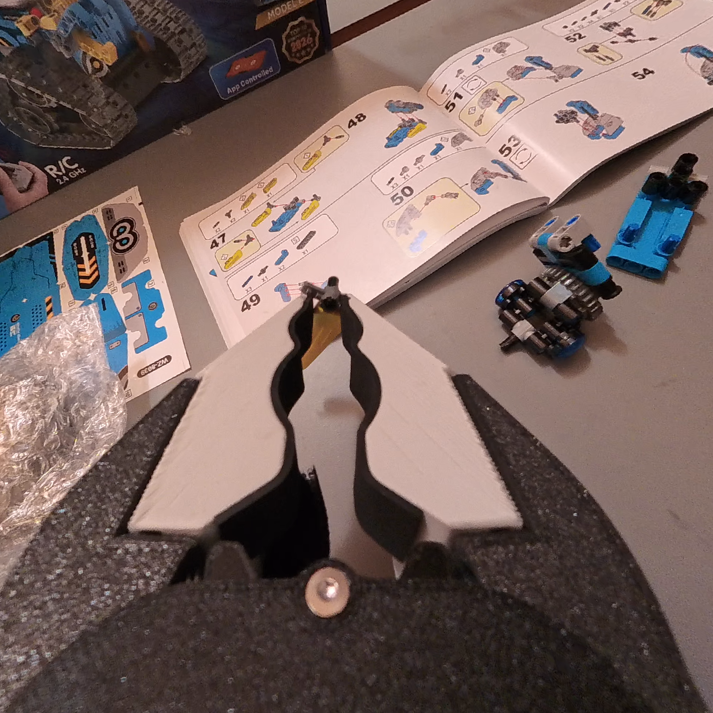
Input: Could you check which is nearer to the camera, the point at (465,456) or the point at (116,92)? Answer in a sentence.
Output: Of the point at (116,92) and the point at (465,456), the one nearer the lens is the point at (465,456).
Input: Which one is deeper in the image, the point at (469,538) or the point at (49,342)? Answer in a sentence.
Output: Checking the point at (49,342) against the point at (469,538), the farther from the camera turns out to be the point at (49,342).
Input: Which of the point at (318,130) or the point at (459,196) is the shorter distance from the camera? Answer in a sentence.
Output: Of the point at (318,130) and the point at (459,196), nearest the camera position is the point at (459,196).
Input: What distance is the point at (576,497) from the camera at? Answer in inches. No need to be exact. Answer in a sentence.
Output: The point at (576,497) lies at roughly 3 inches from the camera.
